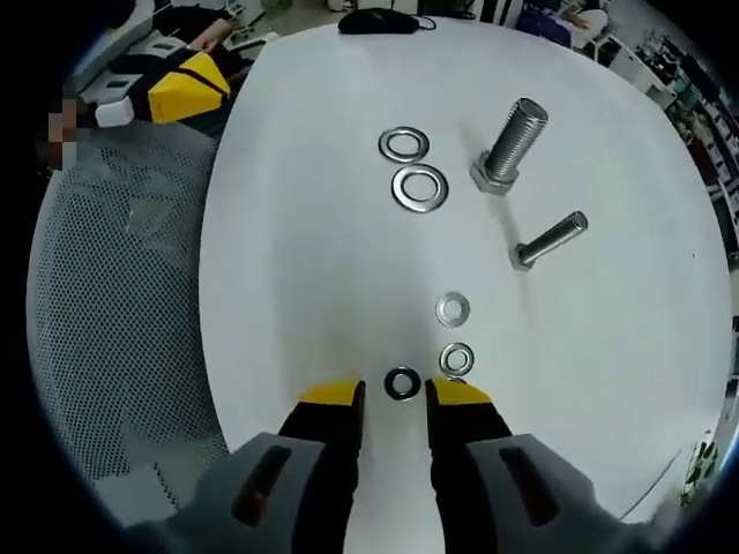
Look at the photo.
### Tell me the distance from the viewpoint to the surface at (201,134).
That's 15.7 cm.

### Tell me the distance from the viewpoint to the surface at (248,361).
That's 12.5 cm.

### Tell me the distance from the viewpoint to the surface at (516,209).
That's 14.2 cm.

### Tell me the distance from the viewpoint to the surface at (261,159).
That's 15.6 cm.

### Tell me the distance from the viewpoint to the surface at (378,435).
That's 11.5 cm.

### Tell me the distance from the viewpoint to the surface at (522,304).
That's 12.9 cm.

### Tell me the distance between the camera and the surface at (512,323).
Close to 12.7 cm.

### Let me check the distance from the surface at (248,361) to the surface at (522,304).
About 16.9 cm.

